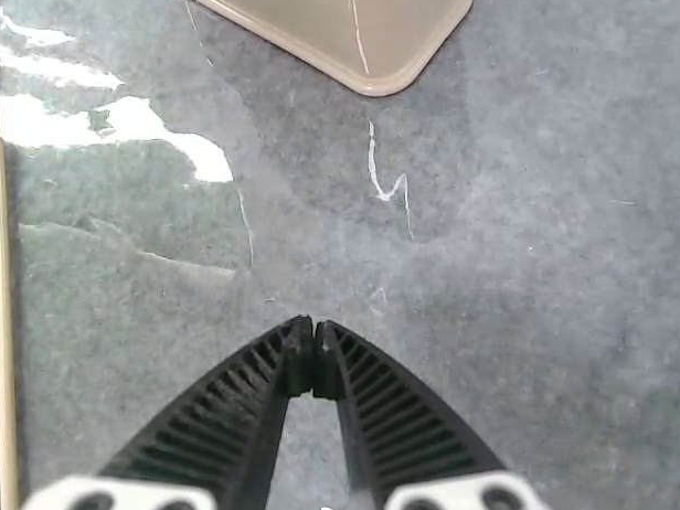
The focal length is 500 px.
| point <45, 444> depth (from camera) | 7.5 inches |
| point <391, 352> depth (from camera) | 7.1 inches |
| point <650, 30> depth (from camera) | 7.8 inches |
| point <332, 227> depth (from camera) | 7.8 inches |
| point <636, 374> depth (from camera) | 6.4 inches |
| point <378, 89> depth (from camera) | 8.2 inches |
